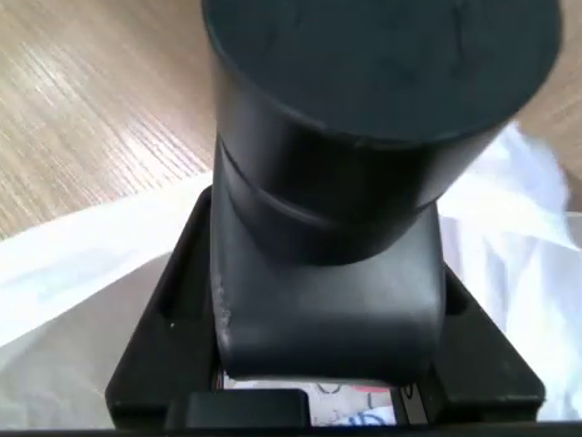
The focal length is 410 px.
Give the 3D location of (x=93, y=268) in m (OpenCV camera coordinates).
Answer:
(-0.130, 0.033, 0.259)

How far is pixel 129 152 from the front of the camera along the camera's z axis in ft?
0.96

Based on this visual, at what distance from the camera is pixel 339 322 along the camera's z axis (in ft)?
0.23

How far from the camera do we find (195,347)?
78 millimetres

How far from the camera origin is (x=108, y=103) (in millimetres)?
302

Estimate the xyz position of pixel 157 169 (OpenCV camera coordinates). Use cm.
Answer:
(-9.9, -3.6, 29.4)

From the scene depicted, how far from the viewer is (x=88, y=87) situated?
303 millimetres

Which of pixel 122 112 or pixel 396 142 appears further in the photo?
pixel 122 112

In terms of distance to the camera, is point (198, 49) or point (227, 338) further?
point (198, 49)

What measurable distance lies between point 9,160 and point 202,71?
0.16 m

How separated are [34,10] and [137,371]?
36.2cm

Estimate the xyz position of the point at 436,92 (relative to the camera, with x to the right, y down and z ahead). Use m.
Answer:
(0.015, -0.013, 0.043)

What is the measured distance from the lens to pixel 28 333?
238mm

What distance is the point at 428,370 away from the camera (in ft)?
0.26

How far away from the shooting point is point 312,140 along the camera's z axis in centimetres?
4.3

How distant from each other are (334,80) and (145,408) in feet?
0.20

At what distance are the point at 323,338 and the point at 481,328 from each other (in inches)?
1.44

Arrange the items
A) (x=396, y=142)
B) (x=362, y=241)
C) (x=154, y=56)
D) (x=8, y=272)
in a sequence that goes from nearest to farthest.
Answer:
(x=396, y=142)
(x=362, y=241)
(x=8, y=272)
(x=154, y=56)

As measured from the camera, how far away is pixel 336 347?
7.2 centimetres

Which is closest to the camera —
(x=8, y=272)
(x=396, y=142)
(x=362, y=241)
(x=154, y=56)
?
(x=396, y=142)

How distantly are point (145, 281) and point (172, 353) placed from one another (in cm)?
20.2

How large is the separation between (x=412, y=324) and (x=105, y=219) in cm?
24.9

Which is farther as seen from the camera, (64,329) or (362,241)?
(64,329)
